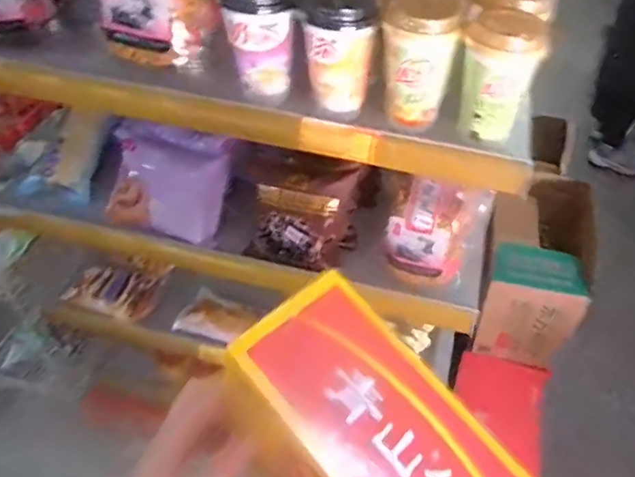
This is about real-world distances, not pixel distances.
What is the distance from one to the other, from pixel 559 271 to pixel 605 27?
6.074ft

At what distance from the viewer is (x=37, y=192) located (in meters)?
0.904

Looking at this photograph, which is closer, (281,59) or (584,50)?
(281,59)

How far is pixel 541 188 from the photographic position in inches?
39.13

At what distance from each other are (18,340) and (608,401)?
2.002 meters

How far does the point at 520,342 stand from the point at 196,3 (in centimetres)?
89.2

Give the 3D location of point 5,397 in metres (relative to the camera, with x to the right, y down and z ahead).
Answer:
(-0.701, 0.355, 1.343)

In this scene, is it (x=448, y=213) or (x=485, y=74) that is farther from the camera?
(x=448, y=213)

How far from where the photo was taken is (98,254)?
1.083 meters

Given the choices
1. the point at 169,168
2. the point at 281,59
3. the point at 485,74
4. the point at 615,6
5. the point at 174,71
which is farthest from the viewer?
the point at 615,6

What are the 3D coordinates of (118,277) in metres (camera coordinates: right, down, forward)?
(-0.382, 0.070, 1.097)

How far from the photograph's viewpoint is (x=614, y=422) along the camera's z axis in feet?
6.331

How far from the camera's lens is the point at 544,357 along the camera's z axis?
1085 mm

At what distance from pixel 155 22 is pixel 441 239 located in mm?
452

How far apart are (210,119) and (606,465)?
2.006 m

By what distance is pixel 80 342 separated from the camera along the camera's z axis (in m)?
1.351

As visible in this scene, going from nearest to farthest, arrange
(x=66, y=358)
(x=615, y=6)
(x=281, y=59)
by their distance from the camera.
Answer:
(x=281, y=59)
(x=66, y=358)
(x=615, y=6)

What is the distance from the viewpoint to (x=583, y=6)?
7.411 ft

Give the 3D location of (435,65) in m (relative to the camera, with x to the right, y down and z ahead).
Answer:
(0.120, -0.176, 0.502)

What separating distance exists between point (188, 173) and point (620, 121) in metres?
2.224

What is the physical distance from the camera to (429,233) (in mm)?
716

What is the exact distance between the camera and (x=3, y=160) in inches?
43.26

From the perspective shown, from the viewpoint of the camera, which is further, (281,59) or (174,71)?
(174,71)
